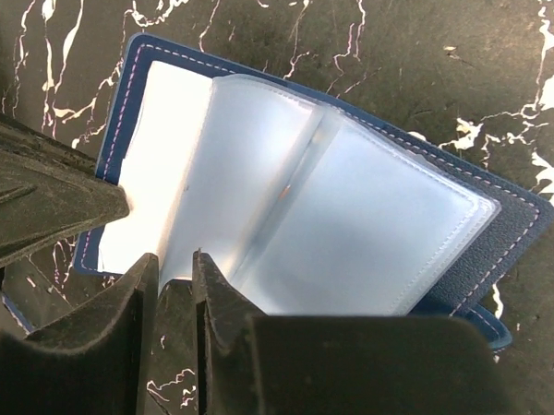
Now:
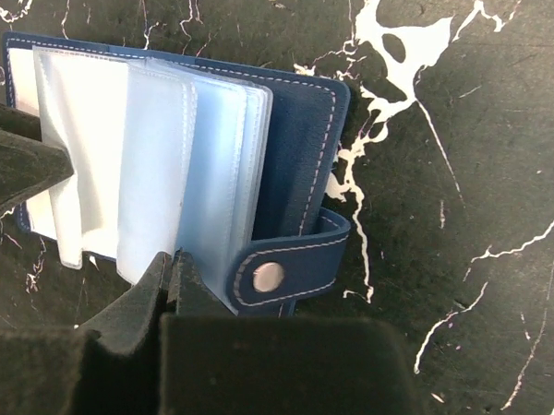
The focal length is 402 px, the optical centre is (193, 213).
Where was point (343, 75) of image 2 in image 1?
[514, 138]
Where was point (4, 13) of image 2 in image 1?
[138, 17]
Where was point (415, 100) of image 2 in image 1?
out of view
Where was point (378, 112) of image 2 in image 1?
[548, 182]
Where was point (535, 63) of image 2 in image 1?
out of view
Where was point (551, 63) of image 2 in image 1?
out of view
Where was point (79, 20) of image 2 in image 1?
[220, 36]
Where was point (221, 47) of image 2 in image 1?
[375, 88]
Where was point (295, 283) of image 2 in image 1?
hidden
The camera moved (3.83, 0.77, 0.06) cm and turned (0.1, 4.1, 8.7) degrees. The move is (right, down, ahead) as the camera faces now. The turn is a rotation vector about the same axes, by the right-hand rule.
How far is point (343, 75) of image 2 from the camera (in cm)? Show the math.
Match in image 1: (514, 138)
Lens distortion: small
With the camera's turn undone = (514, 138) rotated by (-0.1, -4.1, -8.7) degrees = (455, 99)
Shift in x = 455 - 343 = 112 px
Pixels from centre = 455 - 193 = 262 px
Depth = (focal length * move right - pixels from centre * move ahead) / shift = (402 * 3.83 - 262 * 0.06) / 112 = (1539.66 - 15.72) / 112 = 1523.94 / 112 = 13.6 cm
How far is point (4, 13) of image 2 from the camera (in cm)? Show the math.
Match in image 1: (138, 17)
Lens distortion: small
With the camera's turn undone = (138, 17) rotated by (-0.1, -4.1, -8.7) degrees = (79, 28)
Shift in x = 79 - 4 = 75 px
Pixels from centre = 79 - 193 = -114 px
Depth = (focal length * move right - pixels from centre * move ahead) / shift = (402 * 3.83 - (-114) * 0.06) / 75 = (1539.66 - (-6.84)) / 75 = 1546.5 / 75 = 20.6 cm
